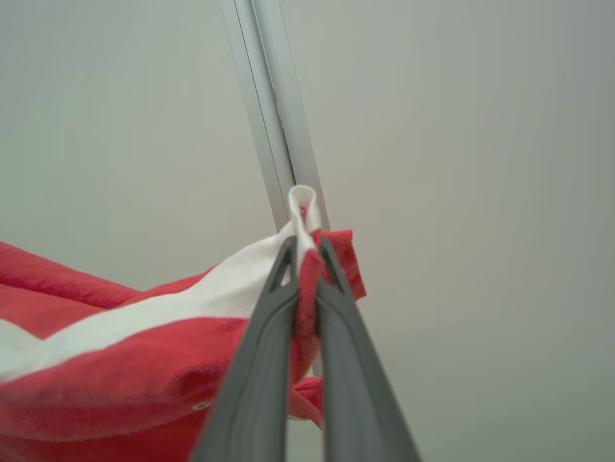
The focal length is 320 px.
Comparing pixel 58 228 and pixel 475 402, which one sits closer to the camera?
pixel 475 402

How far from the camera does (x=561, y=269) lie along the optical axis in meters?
0.353

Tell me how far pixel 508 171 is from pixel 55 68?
0.629 m

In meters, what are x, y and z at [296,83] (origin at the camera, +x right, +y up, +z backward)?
(-0.013, 0.180, -0.382)

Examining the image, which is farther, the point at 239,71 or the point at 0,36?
the point at 0,36

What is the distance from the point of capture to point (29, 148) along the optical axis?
491 millimetres

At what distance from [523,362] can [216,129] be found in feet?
1.603

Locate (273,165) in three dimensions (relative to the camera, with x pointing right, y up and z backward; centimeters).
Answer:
(-4.4, 8.6, -41.3)

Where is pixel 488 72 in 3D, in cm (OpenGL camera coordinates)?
(19.9, 17.4, -34.0)

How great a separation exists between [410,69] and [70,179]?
20.16 inches

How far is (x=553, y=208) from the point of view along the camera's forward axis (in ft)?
1.126

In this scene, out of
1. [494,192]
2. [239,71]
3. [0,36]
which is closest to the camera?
[494,192]

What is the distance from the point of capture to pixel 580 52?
32.0 centimetres

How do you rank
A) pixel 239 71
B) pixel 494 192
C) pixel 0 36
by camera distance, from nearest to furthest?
pixel 494 192, pixel 239 71, pixel 0 36

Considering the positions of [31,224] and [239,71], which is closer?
[239,71]

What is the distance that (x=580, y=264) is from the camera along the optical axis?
0.348 meters

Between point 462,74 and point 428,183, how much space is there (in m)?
0.124

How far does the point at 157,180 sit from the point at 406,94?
1.147 ft

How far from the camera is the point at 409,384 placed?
1.390ft

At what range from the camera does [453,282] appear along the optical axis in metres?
0.384

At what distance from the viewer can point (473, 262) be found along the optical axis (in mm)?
374

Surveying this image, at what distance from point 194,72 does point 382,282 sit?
0.366 metres

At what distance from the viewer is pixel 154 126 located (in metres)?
0.435
